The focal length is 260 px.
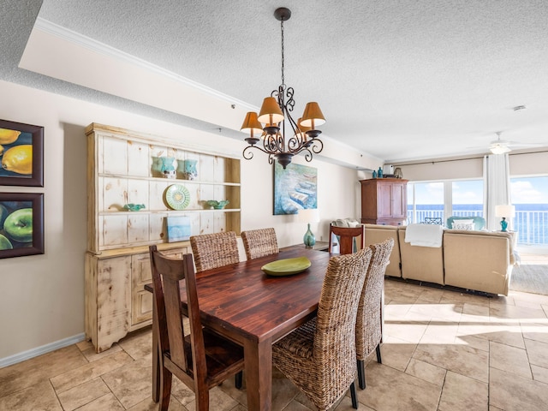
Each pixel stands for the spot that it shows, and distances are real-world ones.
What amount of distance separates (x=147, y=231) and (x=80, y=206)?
65 cm

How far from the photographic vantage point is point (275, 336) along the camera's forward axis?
119 cm

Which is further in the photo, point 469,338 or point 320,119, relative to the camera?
point 469,338

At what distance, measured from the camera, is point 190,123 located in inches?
119

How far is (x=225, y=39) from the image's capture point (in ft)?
6.72

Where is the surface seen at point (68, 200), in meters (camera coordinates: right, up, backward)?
(-1.78, 0.04, -2.29)

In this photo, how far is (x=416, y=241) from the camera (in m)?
3.74

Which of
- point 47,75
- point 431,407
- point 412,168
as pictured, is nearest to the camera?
point 431,407

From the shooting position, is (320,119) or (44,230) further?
(44,230)

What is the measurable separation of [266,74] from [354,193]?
4.90 meters

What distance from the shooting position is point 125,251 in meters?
2.42

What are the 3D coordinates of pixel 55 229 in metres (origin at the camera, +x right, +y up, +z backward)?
(-1.84, -0.21, -2.22)

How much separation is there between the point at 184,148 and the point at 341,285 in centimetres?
224

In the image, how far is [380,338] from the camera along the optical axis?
79.4 inches

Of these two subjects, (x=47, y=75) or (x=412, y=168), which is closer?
(x=47, y=75)

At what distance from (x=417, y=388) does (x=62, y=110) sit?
3.47 m

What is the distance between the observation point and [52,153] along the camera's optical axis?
2209mm

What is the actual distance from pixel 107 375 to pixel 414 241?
377 centimetres

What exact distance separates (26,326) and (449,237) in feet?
15.1

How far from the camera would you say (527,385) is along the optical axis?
5.79 ft

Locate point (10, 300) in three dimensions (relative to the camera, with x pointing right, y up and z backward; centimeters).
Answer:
(-202, -73, -203)

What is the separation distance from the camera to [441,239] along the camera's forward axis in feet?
11.8

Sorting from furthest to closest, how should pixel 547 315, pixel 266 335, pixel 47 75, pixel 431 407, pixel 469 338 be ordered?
pixel 547 315, pixel 469 338, pixel 47 75, pixel 431 407, pixel 266 335
